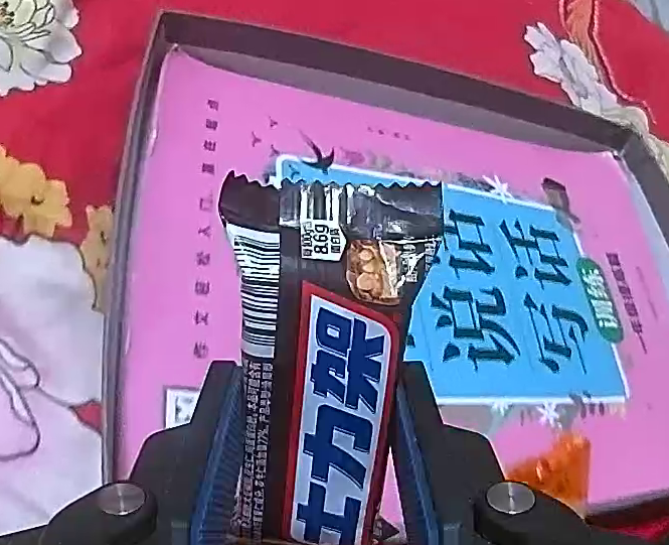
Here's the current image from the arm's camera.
Question: From this vantage point, how far off is the spot at pixel (54, 389), in inches? Leave out the unit.
Answer: 7.4

Question: Between the spot at pixel (392, 401) and the spot at pixel (623, 359), which is at greater depth?
Answer: spot at pixel (623, 359)

Question: Checking: how far is the spot at pixel (80, 31) from my camera right now, in inches? Leave out the unit.
Answer: 10.6

Question: Give me the direct distance from the spot at pixel (54, 389) to the spot at pixel (200, 241). Measure in inches. Leave out the unit.
Answer: 3.2

Question: Distance of the spot at pixel (200, 241) from the lens, in inches? Leave out the unit.
Answer: 9.2

Question: Give the depth of the spot at pixel (317, 540) relative to the camera. Measure in inches. Leave out the unit.
Answer: 4.5

